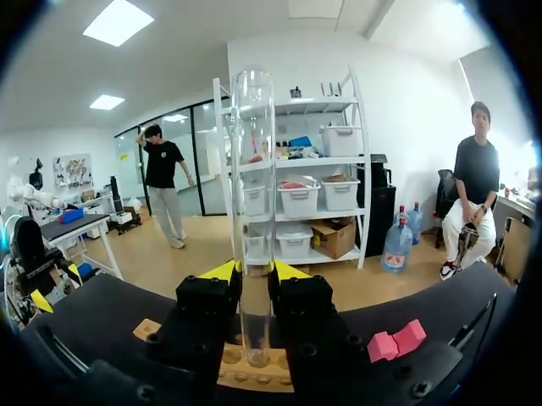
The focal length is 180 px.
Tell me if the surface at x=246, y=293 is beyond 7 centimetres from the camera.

yes

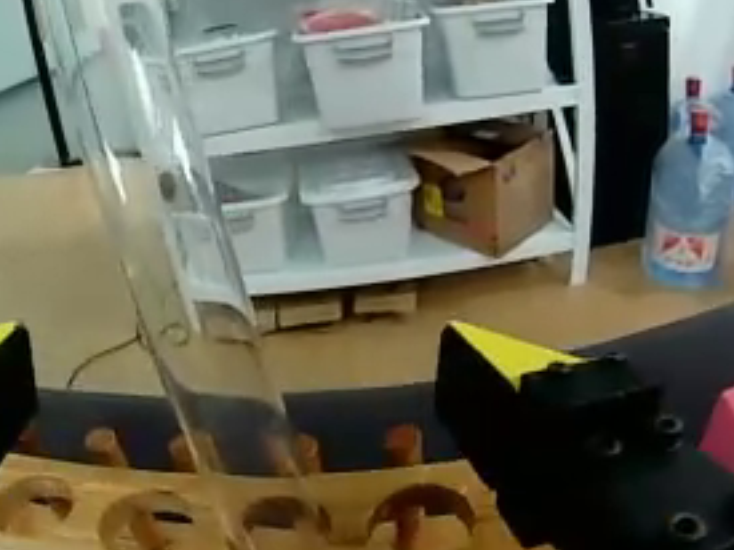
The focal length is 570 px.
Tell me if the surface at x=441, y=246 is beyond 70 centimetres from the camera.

yes

